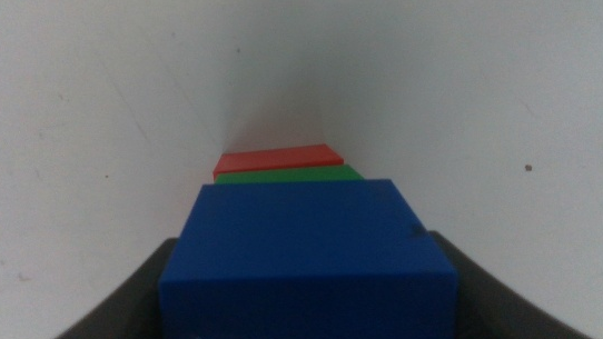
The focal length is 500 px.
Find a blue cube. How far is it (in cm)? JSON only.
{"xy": [305, 256], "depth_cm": 10.2}
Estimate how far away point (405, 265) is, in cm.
9.8
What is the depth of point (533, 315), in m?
0.079
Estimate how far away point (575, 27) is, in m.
0.236
